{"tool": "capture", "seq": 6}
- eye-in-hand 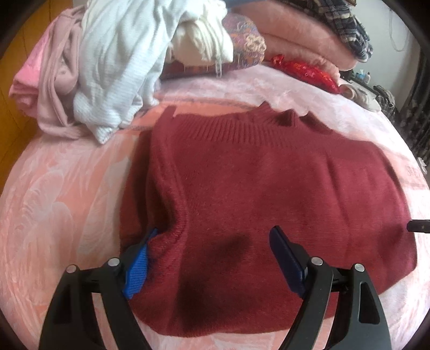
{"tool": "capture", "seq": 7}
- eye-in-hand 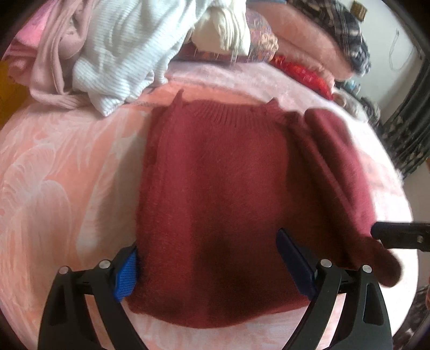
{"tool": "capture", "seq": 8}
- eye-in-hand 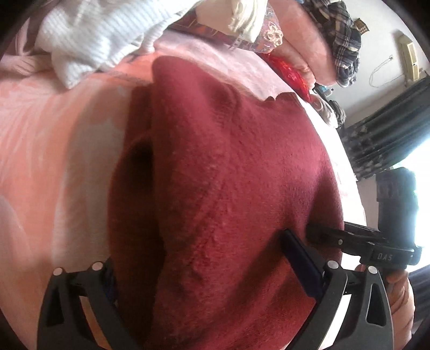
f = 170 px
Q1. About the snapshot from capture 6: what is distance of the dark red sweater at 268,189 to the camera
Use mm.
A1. 160 millimetres from the camera.

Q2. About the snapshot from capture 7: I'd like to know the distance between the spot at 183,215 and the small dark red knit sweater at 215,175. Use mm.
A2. Straight line: 46 millimetres.

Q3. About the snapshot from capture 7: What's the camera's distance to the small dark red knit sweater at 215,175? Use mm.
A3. Depth: 146 millimetres.

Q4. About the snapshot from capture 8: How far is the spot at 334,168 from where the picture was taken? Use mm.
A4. I'd estimate 413 millimetres.

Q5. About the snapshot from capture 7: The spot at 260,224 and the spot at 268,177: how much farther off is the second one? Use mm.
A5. By about 27 millimetres.

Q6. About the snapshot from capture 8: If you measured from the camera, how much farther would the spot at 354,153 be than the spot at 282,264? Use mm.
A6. Estimated 1807 millimetres.

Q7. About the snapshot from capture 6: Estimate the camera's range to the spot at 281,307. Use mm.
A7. It's about 96 millimetres away.

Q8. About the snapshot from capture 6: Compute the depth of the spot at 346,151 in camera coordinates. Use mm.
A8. Somewhere near 205 millimetres.

